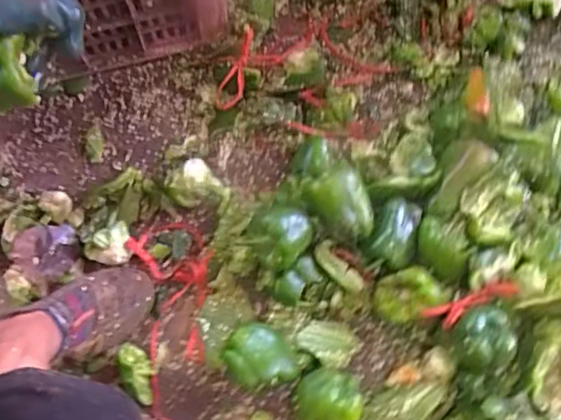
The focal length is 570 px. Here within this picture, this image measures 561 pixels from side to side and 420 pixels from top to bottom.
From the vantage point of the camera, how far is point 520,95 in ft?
2.65

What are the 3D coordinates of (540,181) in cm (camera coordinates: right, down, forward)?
(32.5, -3.5, 71.6)

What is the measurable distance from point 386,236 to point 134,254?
1.039ft

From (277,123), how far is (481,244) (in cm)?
29.8

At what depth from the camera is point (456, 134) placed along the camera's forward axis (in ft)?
2.43

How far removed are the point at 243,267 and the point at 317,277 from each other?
3.61 inches

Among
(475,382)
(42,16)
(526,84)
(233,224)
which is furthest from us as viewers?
(526,84)

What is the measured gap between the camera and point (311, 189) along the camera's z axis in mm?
678

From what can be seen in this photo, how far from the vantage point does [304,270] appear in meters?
0.69

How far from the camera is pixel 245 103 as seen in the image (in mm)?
784

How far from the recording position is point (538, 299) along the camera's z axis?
2.094 ft

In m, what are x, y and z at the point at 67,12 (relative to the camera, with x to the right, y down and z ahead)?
(-0.153, -0.142, 0.412)

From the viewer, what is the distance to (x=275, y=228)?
2.168ft

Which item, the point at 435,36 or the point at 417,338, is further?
the point at 435,36

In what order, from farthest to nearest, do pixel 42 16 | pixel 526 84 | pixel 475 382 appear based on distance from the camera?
pixel 526 84 → pixel 475 382 → pixel 42 16

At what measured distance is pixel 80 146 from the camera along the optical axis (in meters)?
0.79

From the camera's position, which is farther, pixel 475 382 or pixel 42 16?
pixel 475 382

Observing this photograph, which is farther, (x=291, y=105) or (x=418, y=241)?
(x=291, y=105)

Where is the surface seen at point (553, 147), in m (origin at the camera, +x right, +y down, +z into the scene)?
(0.365, -0.084, 0.767)

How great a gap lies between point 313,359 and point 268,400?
0.240ft

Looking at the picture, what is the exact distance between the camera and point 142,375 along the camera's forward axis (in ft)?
2.24

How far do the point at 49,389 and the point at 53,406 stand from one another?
0.091 feet

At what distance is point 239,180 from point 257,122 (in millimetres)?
82
